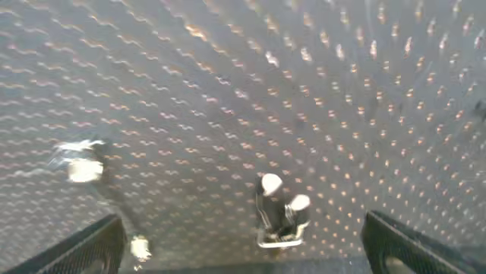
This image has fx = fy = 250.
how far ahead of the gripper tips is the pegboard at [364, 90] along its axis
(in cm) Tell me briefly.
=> The pegboard at [364, 90]: 13.8cm.
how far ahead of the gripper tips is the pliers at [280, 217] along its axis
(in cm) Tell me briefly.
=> The pliers at [280, 217]: 14.8cm.
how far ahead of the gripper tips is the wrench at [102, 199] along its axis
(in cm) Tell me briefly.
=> The wrench at [102, 199]: 13.2cm.
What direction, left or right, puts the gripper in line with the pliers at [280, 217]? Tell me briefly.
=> I'm going with right.
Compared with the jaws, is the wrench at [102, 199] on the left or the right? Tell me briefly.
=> Left.
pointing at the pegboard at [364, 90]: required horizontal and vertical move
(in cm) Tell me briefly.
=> Correction is 9.8cm right and 1.8cm up.
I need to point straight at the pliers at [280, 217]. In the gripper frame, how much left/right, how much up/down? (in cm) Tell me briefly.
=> Go 4.0cm right and 13.7cm down.
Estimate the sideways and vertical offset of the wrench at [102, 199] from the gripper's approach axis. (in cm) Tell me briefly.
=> It's 15.9cm left and 10.8cm down in the gripper's frame.
